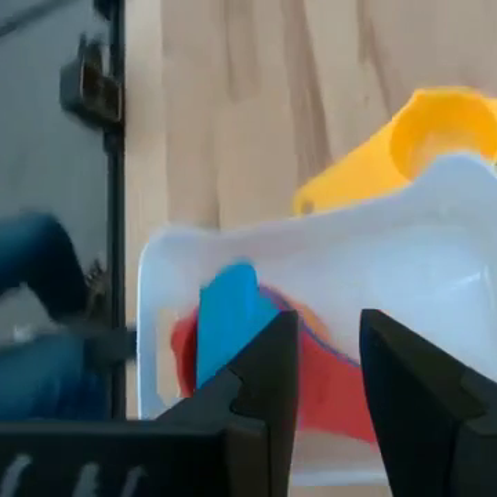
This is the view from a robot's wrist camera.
<question>Which direction, right or left, would a camera pan that heads away from the yellow cup at column 449, row 122?
A: left
B: right</question>
<answer>A</answer>
<question>Should a stitched panorama frame go on the left or right edge to reveal more space on the side of the gripper opposite the yellow cup at column 449, row 122?
A: left
B: right</question>
<answer>A</answer>
